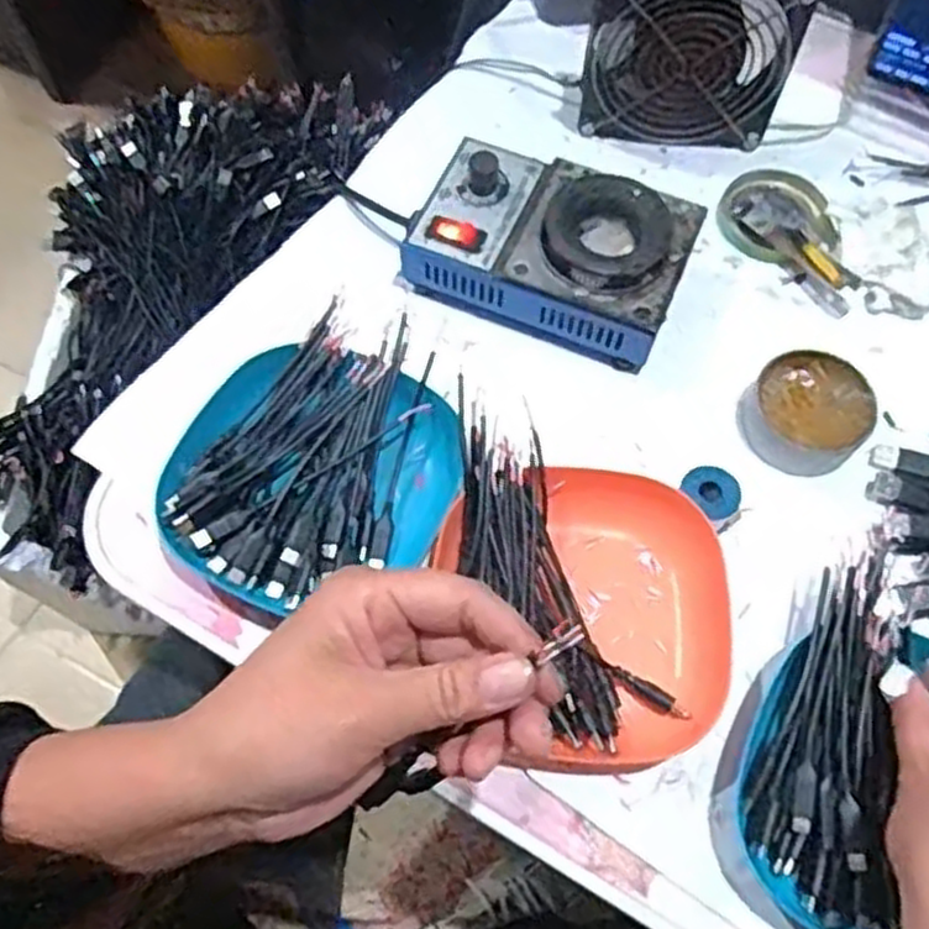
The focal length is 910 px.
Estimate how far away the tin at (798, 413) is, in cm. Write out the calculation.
Edges: (736, 413), (877, 413)
True span ≈ 7.6 cm
Apparent span = 877 - 736 = 141 px
Depth = focal length * true span / apparent span = 910 * 7.6 / 141 = 49.0 cm
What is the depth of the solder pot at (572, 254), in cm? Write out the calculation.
Edges: (425, 202), (673, 296)
True span ≈ 15.2 cm
Apparent span = sqrt((673 - 425)^2 + (296 - 202)^2) = 265 px
Depth = focal length * true span / apparent span = 910 * 15.2 / 265 = 52.2 cm
